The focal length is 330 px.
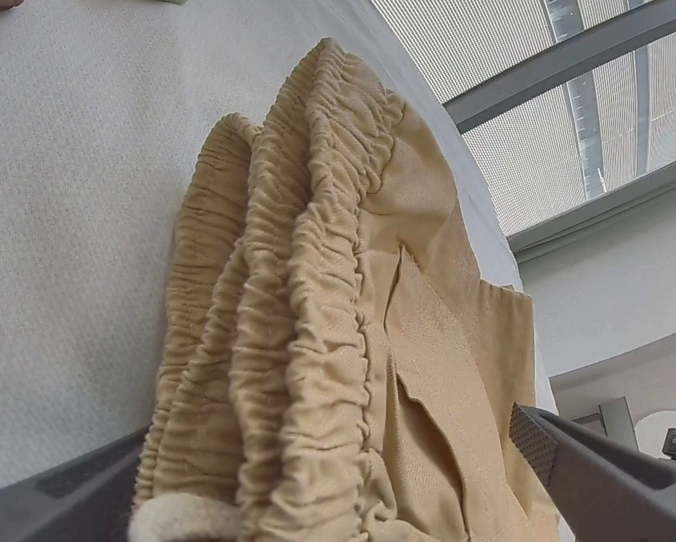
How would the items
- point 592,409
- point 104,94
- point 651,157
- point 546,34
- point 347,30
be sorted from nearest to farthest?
point 104,94 → point 347,30 → point 546,34 → point 651,157 → point 592,409

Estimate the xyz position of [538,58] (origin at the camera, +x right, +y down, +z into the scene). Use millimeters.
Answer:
(838, -876, 1093)

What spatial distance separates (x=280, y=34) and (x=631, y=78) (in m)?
1.741

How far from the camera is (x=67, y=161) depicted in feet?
0.224

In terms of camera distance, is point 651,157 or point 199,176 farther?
point 651,157

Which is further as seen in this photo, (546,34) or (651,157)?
(651,157)

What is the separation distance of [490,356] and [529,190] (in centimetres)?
171.9

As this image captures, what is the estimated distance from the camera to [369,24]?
1.770ft

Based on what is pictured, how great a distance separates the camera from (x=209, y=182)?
3.47 inches

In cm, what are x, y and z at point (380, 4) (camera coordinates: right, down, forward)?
(14.1, -91.6, 94.5)

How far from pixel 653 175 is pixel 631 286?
25.56 inches

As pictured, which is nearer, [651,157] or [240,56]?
[240,56]

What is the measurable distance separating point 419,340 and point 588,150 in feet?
6.103

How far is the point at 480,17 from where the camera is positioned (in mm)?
980

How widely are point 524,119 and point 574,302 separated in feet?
3.639

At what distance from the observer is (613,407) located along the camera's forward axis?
1630 mm

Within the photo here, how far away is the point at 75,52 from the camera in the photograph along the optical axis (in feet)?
0.242

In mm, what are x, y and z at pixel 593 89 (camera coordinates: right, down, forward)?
(1123, -783, 1108)

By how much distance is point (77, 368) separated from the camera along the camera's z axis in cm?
6.0

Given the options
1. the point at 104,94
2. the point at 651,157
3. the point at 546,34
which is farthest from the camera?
the point at 651,157

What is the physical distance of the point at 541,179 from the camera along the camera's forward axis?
1.566 metres

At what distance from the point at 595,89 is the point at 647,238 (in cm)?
99.0

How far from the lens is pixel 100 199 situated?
0.075m
